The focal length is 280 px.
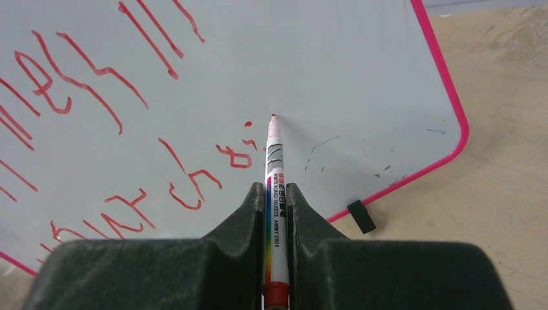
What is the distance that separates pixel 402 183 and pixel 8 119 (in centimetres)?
31.7

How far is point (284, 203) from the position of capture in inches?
4.98

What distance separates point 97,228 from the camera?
0.848 feet

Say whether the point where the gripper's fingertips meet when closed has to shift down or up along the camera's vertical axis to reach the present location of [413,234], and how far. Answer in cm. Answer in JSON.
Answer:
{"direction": "down", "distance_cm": 3.8}

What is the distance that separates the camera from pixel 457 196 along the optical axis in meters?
0.234

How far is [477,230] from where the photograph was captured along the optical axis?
0.707 ft

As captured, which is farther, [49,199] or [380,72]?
[49,199]

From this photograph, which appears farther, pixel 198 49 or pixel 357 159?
pixel 357 159

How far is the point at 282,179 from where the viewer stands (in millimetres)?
142

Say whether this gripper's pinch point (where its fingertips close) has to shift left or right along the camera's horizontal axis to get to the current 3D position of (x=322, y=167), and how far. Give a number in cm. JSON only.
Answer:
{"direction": "right", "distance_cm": 3.9}

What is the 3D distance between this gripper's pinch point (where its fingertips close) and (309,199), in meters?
0.107

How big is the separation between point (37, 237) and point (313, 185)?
0.263m

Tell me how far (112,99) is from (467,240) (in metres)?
0.289

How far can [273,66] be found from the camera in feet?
0.643

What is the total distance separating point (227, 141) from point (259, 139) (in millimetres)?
25

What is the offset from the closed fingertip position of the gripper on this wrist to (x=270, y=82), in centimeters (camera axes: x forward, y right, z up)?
(5.3, -0.4, 8.1)

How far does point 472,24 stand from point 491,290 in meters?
0.379

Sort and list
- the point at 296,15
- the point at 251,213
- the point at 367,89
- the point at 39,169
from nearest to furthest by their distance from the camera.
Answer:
the point at 251,213, the point at 296,15, the point at 367,89, the point at 39,169

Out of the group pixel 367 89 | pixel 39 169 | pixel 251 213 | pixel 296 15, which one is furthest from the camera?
pixel 39 169

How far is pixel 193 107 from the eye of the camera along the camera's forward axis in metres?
0.208

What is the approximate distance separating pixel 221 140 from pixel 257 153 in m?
0.030

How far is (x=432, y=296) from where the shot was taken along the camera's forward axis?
0.030 meters

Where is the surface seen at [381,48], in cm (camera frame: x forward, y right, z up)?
(19.3, 7.1, 7.7)

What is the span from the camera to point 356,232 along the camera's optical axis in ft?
0.856

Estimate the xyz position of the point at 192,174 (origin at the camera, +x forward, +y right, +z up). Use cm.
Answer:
(23.5, -7.2, -1.3)

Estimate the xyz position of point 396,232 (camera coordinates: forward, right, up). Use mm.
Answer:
(244, 103, -64)

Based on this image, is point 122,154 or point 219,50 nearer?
point 219,50
